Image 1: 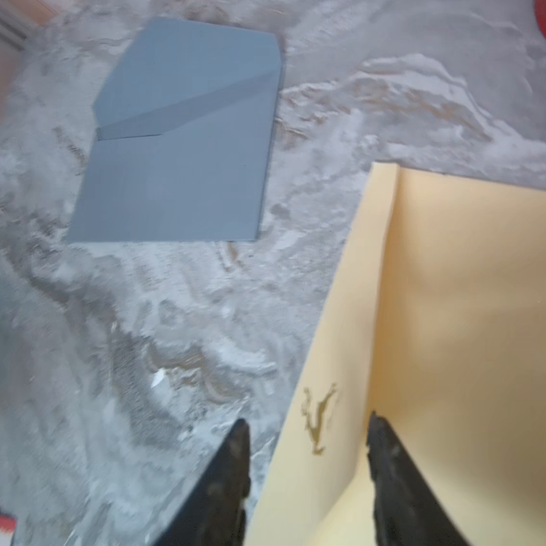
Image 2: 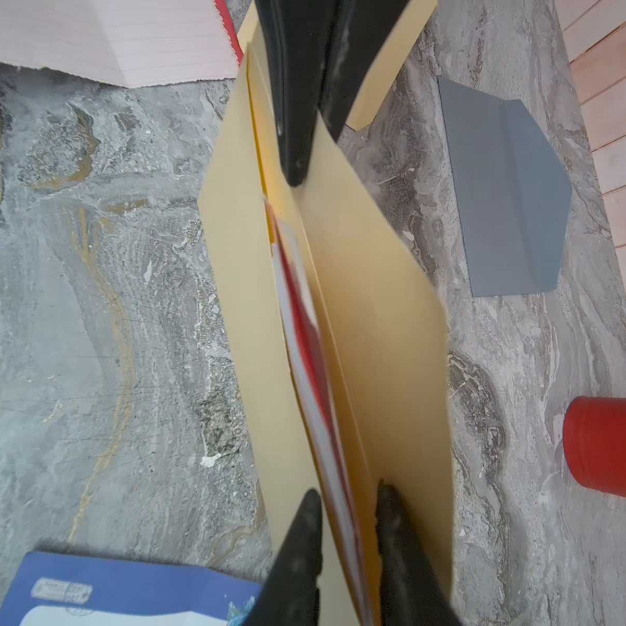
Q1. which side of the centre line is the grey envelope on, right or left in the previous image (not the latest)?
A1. left

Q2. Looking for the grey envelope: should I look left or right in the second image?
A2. right

